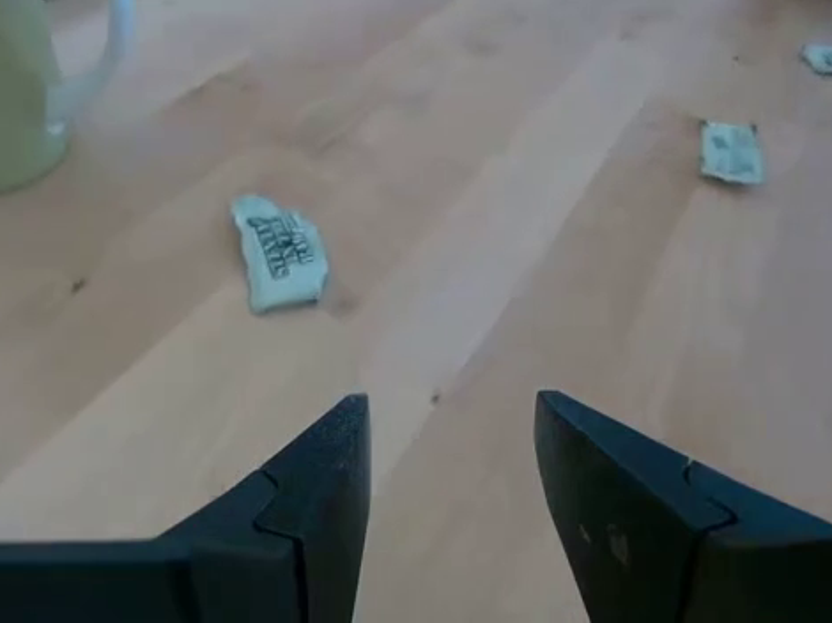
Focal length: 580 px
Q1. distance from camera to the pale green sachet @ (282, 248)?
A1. It's 224 millimeters away.

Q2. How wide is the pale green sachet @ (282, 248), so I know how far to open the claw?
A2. 31 millimeters wide.

